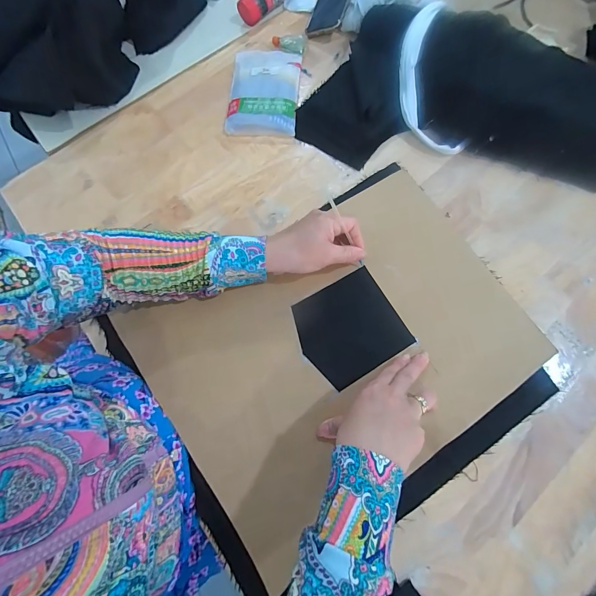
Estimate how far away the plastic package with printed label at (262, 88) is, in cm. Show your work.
Edges: (262, 50), (262, 134)
Physical size ≈ 14.0 cm
Size in pixels = 134 - 50 = 84 px
Focal length ≈ 320 px
Depth = focal length · physical size / size in pixels = 320 · 14.0 / 84 = 53.3 cm
